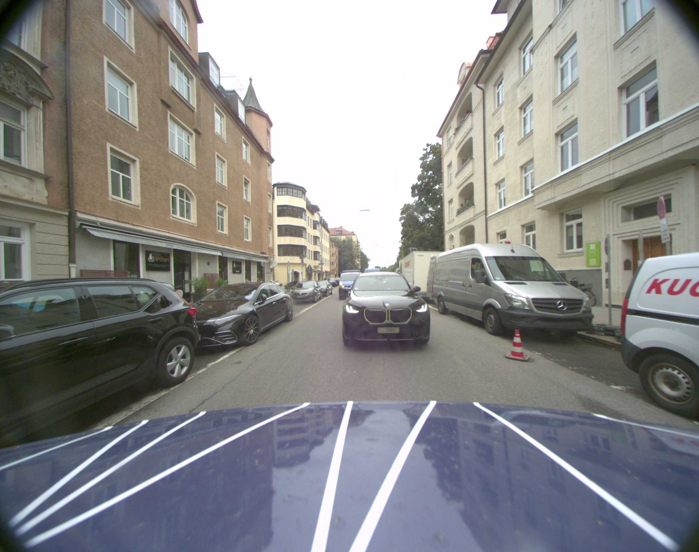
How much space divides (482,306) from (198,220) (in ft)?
50.9

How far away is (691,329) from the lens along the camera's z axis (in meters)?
2.48

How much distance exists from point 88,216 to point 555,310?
569 inches

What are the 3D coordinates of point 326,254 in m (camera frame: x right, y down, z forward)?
(-6.44, -6.68, 66.41)

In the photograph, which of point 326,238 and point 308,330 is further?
point 326,238

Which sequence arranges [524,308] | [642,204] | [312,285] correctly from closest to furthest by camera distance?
[524,308]
[642,204]
[312,285]

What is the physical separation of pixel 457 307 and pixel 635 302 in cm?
513

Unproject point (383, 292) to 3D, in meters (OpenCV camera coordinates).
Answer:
(1.02, 0.43, 7.67)

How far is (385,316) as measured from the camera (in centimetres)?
498

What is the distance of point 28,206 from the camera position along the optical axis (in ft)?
23.2

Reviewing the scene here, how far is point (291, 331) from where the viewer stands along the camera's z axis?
789 centimetres

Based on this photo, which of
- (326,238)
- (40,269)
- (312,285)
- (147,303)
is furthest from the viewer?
(326,238)

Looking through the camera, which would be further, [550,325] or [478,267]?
[478,267]

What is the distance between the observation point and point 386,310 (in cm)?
494

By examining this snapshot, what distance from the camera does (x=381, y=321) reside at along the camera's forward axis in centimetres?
496

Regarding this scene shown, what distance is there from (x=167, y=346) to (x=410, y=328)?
405 cm

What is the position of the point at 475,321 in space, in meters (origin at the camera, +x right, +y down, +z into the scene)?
(3.61, 1.24, 7.11)

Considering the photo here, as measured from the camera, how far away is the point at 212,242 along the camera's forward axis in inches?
629

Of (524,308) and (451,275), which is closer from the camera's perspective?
(524,308)

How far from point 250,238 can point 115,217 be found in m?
11.9

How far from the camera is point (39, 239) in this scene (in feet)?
24.2

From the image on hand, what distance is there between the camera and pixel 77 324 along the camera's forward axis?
104 inches

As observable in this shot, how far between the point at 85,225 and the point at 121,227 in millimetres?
1168
